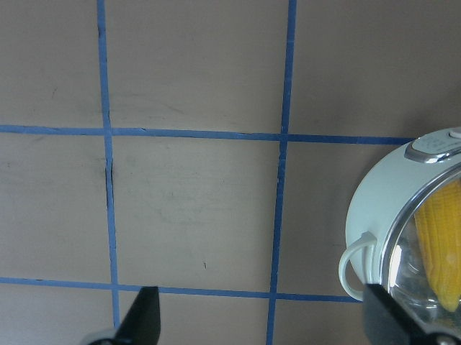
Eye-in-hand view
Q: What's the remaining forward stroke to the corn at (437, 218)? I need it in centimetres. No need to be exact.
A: 21
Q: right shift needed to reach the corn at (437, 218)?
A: yes
